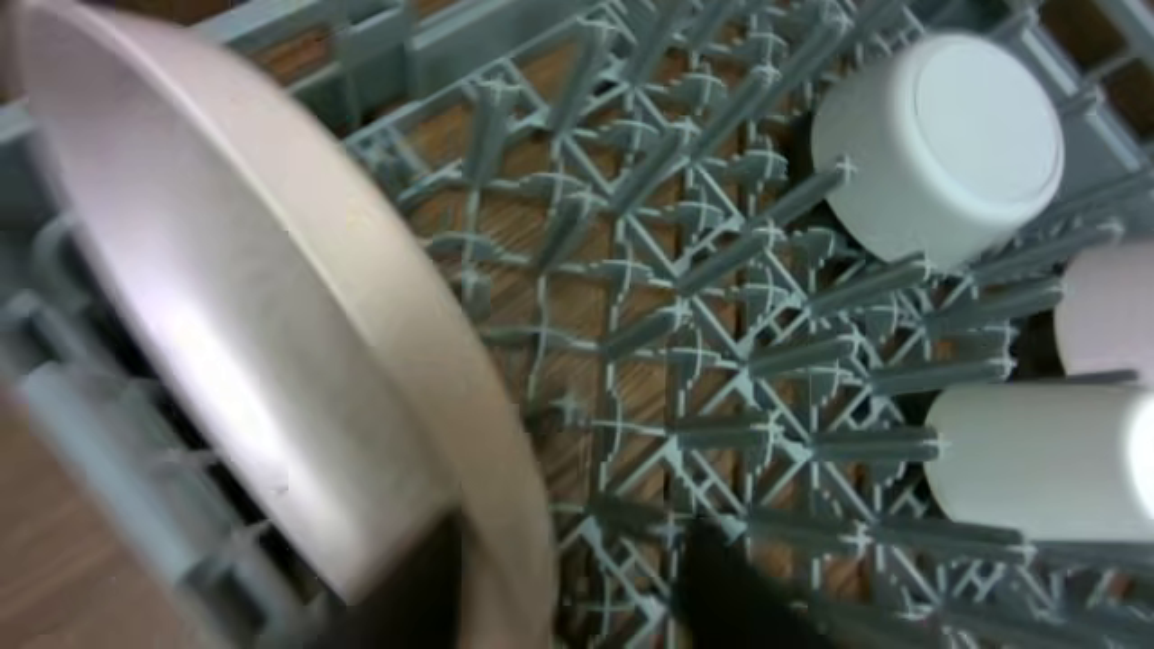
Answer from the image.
Would a 0.21 m slot accommodate the upturned white cup widthwise?
Answer:
Yep
Where along the depth axis is the upturned white cup, counting from the camera? Round it.
Answer:
0.25 m
